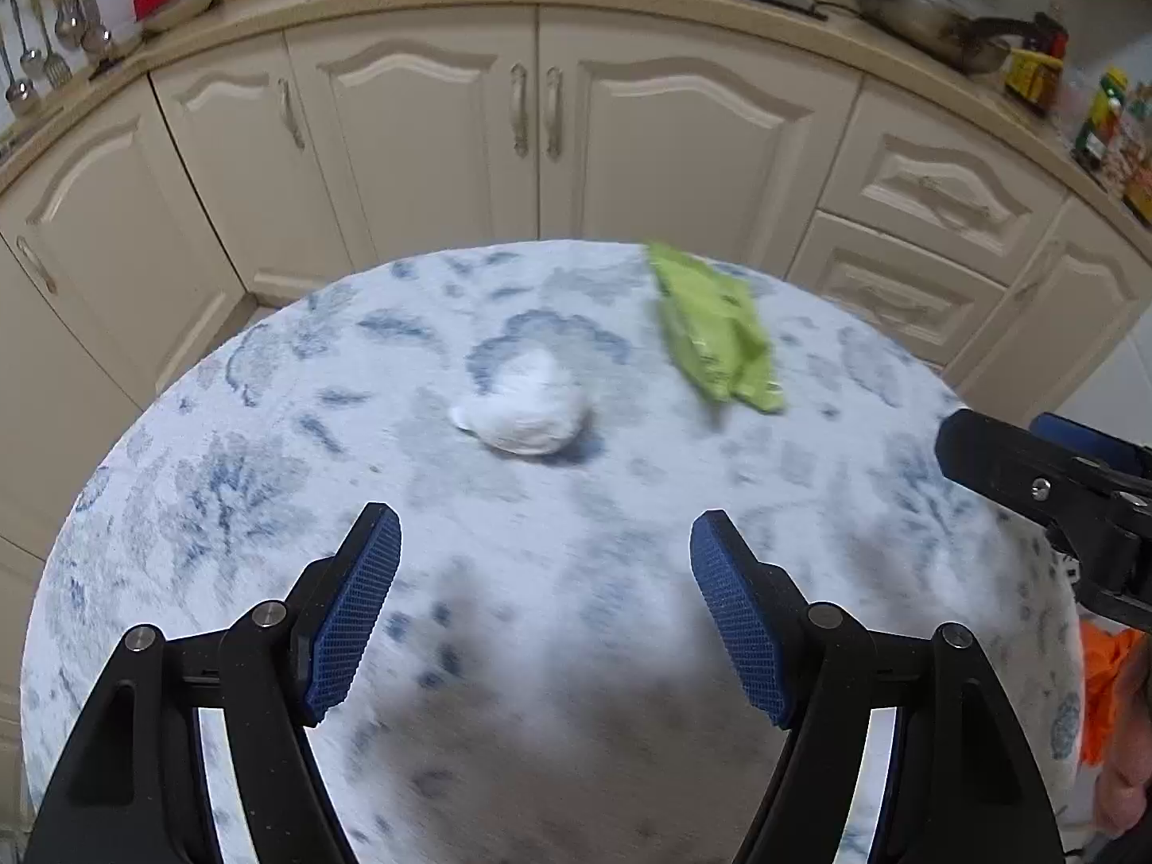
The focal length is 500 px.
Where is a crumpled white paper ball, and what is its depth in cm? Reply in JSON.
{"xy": [521, 415], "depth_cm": 17.6}
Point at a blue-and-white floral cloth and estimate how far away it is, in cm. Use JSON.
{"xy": [263, 466], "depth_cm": 18.9}
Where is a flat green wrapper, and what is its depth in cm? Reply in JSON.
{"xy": [715, 331], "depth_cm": 18.6}
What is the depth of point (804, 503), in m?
0.178
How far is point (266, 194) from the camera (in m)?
0.836
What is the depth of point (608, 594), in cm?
16.2
